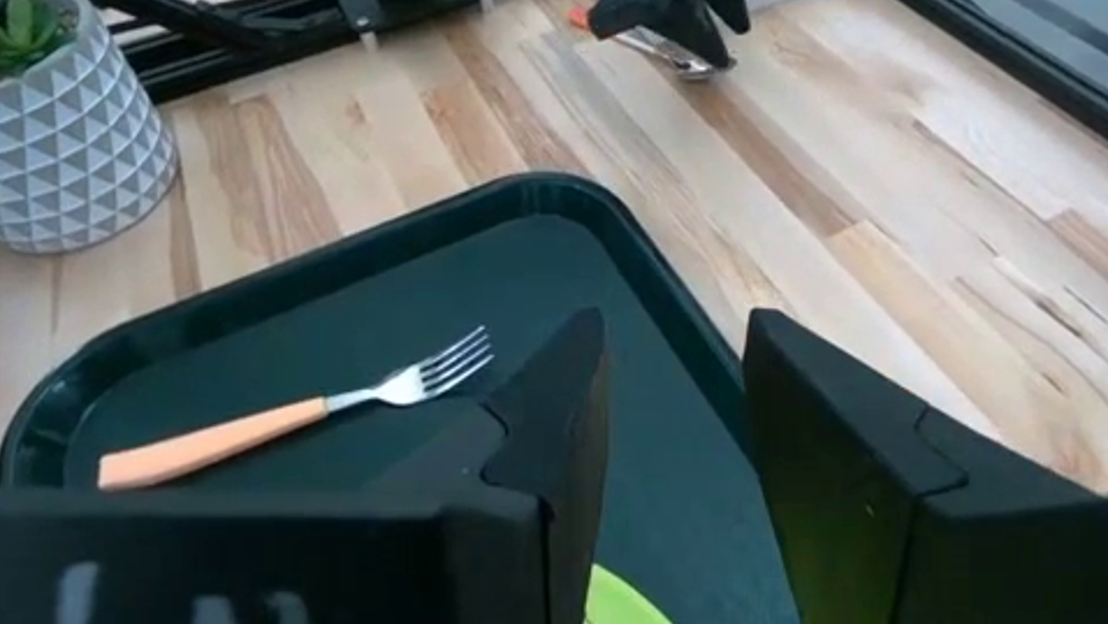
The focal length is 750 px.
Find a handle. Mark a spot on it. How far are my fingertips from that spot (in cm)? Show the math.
Where the fingertips would meet: at (683, 347), depth ≈ 10.9 cm
Handle: at (137, 467), depth ≈ 38.2 cm
Forward = object depth − fingertip depth = 38.2 − 10.9 = 27.3 cm
Right of the fingertips ≈ -25.4 cm
Down from the fingertips ≈ 10.9 cm
Total distance = √(forward² + right² + down²) = √(27.3² + (-25.4)² + 10.9²) = 38.8 cm
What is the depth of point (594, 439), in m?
0.09
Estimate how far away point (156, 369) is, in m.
0.43
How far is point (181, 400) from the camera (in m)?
0.42
